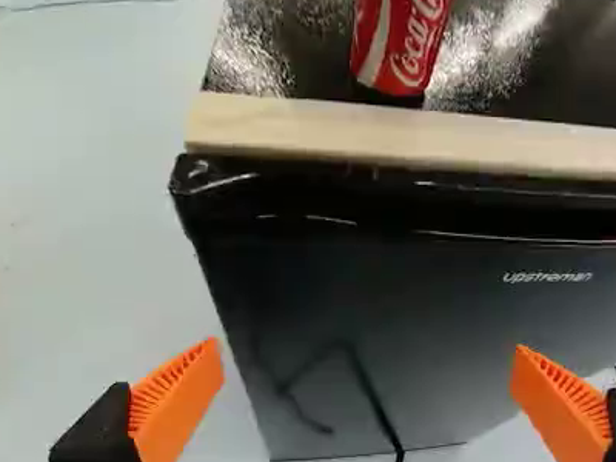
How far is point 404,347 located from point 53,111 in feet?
5.459

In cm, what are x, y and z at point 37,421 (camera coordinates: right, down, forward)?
(-55.4, 39.7, 82.0)

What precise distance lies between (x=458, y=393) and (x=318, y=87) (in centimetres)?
42.6

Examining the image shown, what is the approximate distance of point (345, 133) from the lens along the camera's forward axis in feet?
0.760

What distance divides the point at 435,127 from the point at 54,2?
8.415ft

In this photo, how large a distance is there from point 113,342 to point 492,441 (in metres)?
0.961

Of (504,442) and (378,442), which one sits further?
(504,442)

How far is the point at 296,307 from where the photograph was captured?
282mm

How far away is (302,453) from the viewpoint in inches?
28.10

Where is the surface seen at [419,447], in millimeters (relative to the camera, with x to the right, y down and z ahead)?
(255, 502, 779)

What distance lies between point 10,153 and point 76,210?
371 millimetres

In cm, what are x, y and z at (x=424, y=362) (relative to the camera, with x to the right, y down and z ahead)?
(12.6, 14.3, 37.5)

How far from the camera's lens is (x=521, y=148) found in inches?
9.06

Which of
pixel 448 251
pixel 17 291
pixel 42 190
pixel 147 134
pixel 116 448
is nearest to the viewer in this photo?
pixel 116 448

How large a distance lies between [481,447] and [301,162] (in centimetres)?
93.0

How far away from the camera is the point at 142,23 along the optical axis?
2.073 meters

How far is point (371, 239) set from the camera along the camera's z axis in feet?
0.721

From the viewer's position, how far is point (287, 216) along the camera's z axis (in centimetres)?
21.6

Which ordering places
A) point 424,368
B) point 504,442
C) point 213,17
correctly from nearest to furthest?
point 424,368 → point 504,442 → point 213,17

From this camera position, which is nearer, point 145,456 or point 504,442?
point 145,456

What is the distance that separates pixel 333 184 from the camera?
21.6 centimetres

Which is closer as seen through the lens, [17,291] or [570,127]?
[570,127]

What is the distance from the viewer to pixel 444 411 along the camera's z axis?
540 mm
